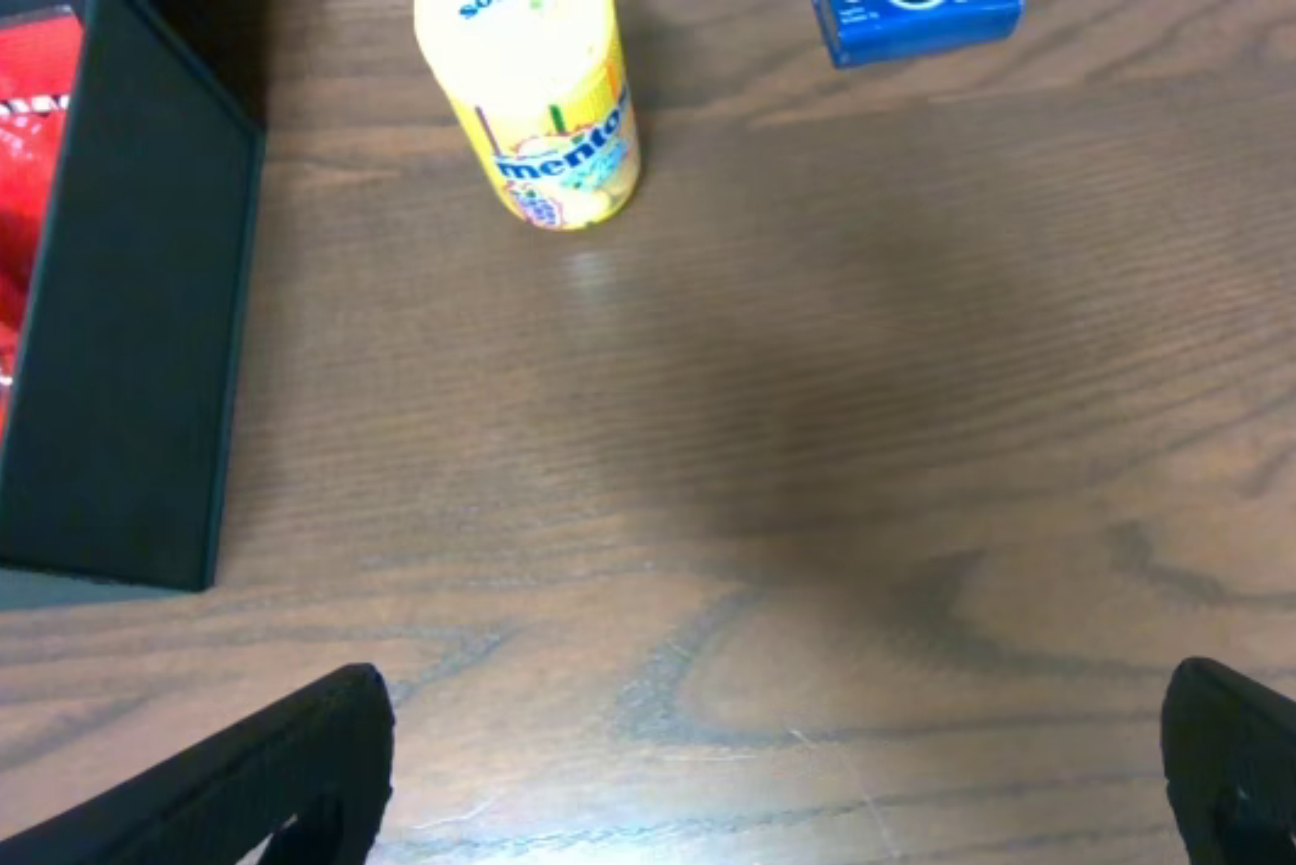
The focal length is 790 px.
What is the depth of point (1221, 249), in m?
0.303
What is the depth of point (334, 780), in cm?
8.6
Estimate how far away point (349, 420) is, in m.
0.276
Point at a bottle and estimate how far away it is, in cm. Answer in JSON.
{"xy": [524, 62], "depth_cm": 21.8}
